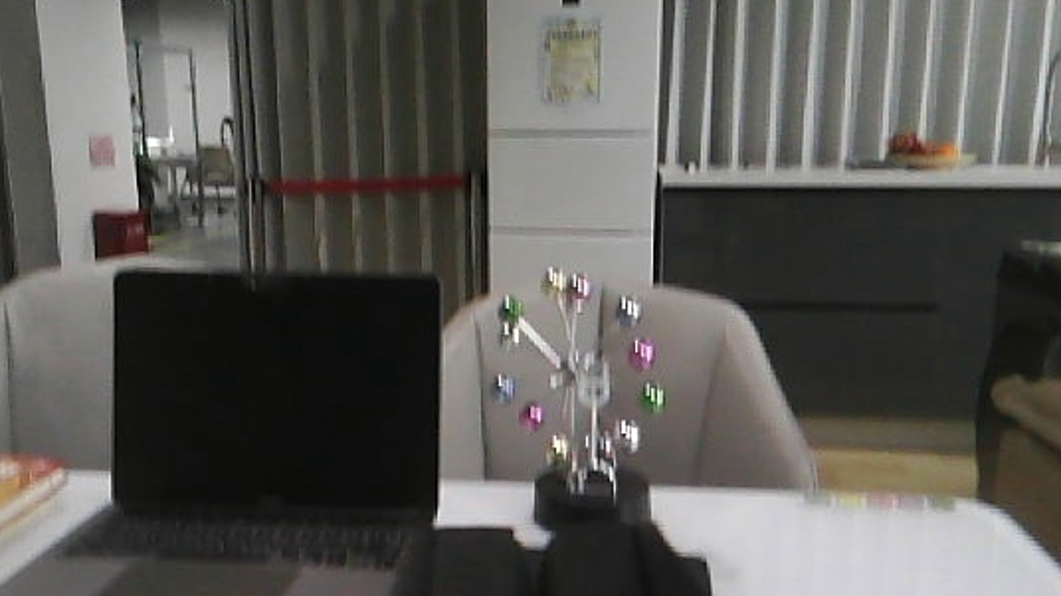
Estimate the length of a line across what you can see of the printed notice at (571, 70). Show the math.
Actual size ≈ 28.5 cm
Edge pixels: (571, 14), (571, 101)
Size in pixels = 101 - 14 = 87 px
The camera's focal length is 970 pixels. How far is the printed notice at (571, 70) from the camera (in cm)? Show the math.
Distance from the camera = focal length × actual size / size in pixels = 970 × 28.5 / 87 = 317.8 cm
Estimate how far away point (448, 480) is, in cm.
104.2
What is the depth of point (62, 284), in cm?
129.0
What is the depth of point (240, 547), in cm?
80.2
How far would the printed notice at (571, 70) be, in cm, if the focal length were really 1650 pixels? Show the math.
Distance from the camera = focal length × actual size / size in pixels = 1650 × 28.5 / 87 = 540.5 cm
